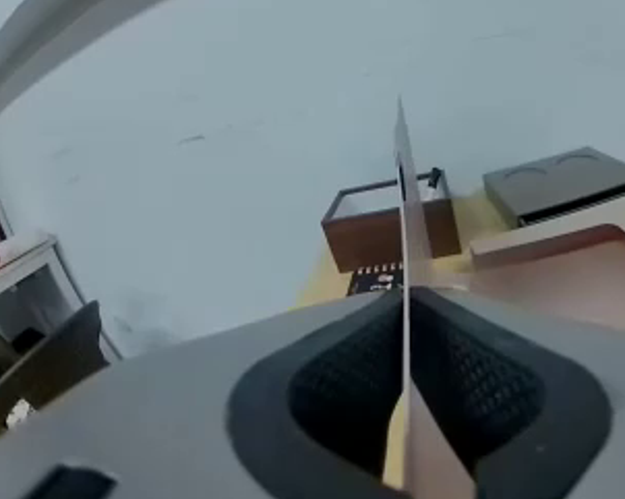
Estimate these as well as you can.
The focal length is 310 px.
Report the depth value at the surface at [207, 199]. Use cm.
83 cm
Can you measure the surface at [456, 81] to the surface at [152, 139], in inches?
30 in
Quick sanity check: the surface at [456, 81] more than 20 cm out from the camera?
yep
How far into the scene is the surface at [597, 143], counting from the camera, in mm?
437 mm
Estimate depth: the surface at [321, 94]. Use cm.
58 cm
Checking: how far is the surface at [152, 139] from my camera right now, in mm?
802 mm
